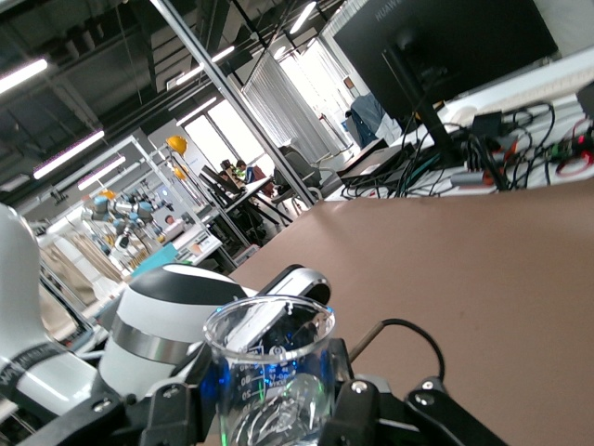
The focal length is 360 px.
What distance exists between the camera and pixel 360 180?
1.208 m

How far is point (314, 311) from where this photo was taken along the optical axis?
0.522ft

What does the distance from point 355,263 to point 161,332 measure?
57.0 centimetres

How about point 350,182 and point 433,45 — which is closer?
point 433,45

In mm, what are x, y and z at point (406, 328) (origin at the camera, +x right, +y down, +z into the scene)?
(148, 143, 493)

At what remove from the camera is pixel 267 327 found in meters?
0.158

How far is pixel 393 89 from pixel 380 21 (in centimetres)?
19.0

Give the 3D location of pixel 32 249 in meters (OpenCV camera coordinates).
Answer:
(-0.270, 0.025, 0.361)

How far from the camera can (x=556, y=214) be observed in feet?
1.617

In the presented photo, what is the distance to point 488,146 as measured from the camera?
743mm

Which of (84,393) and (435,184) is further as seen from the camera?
(435,184)

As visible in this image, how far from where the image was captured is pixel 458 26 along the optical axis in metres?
0.756

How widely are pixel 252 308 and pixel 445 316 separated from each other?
0.381 metres

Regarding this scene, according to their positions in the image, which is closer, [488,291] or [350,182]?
[488,291]

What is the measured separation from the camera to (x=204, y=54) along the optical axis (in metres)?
1.298

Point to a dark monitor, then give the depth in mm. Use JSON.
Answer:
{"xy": [435, 46], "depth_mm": 827}

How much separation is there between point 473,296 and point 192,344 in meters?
0.374

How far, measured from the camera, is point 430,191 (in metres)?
0.859
